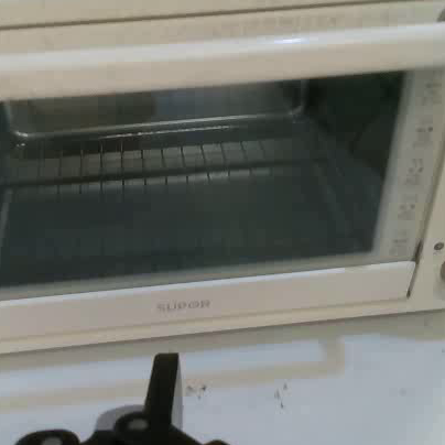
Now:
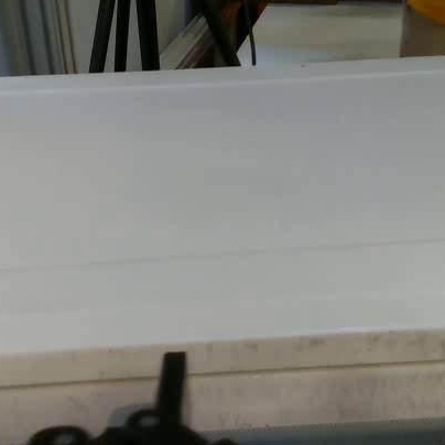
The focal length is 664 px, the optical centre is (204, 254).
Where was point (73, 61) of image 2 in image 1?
out of view
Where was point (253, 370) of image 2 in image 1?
[155, 16]
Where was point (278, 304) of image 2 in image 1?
out of view
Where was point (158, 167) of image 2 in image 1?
out of view
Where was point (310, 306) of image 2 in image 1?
out of view
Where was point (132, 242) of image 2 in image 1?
out of view
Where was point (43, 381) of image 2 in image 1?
[24, 21]
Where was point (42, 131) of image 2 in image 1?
out of view
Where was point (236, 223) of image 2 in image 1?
out of view
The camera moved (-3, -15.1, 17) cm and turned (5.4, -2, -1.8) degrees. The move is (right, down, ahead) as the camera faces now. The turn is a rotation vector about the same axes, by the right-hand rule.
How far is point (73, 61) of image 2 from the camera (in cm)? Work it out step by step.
Same point in image 1: out of view, so can't triangulate
Depth ≈ 95.9 cm
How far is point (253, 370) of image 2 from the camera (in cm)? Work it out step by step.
Same point in image 1: (155, 16)
Lens distortion: small
Without the rotation = (155, 16) rotated by (-5.4, 2, 1.8) degrees = (186, 84)
Disparity in y = 84 - 370 = -286 px
Pixels from centre = 84 - 254 = -170 px
Depth = (focal length × move down - pixels from centre × move ahead) / disparity = (664 × (-15.1) - (-170) × 17) / (-286) = (-10026.4 - (-2890)) / (-286) = -7136.4 / (-286) = 25.0 cm
